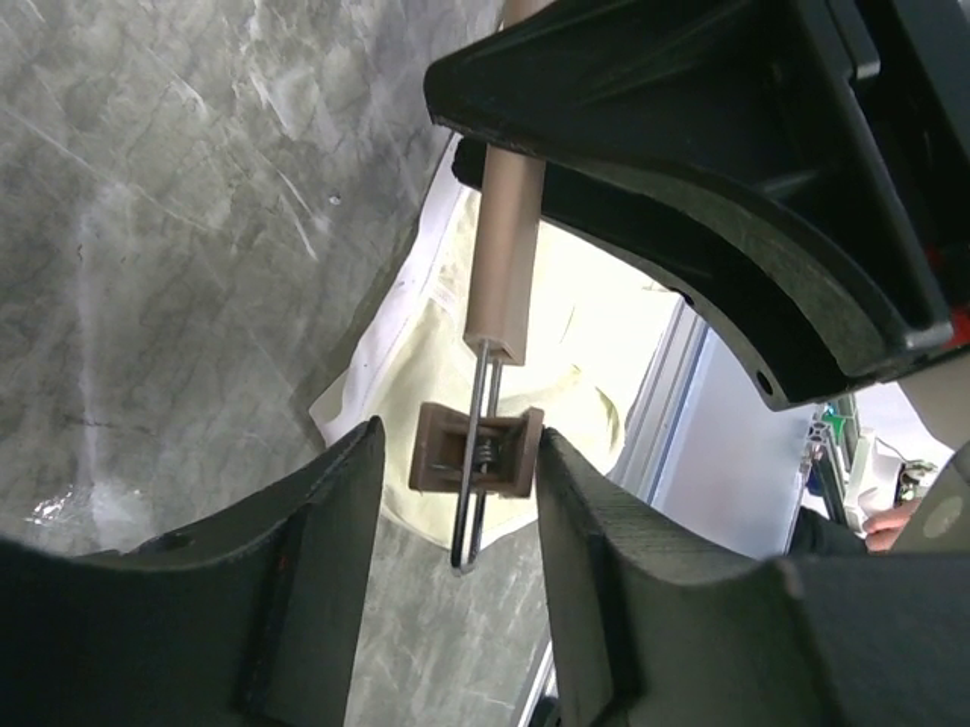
the depth move for the cloth at (x=600, y=314) to reach the brown clip at (x=506, y=443), relative to the camera, is closer
Toward the cloth at (x=600, y=314), the brown clip at (x=506, y=443) must move in the image in this vertical direction: up.
From the brown clip at (x=506, y=443), the jaws are off to the left as seen in the photo.
Looking at the cloth at (x=600, y=314), you'd find the gripper off to the left in this shot.
